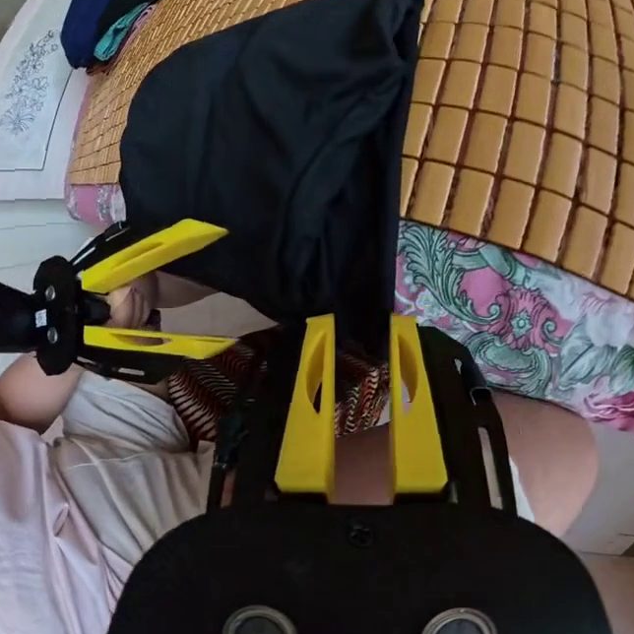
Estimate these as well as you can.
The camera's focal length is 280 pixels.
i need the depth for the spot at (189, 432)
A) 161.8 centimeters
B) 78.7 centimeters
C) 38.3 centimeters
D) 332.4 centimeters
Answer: C) 38.3 centimeters
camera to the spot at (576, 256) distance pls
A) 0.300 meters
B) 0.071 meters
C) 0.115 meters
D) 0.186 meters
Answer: C) 0.115 meters
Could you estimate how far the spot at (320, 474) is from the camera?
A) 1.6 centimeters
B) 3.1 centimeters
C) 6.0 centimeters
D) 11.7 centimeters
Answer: C) 6.0 centimeters
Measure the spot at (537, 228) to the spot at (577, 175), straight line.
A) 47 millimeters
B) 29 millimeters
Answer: A) 47 millimeters
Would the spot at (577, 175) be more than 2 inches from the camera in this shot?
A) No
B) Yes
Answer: B) Yes
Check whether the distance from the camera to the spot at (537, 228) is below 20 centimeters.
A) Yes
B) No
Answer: A) Yes
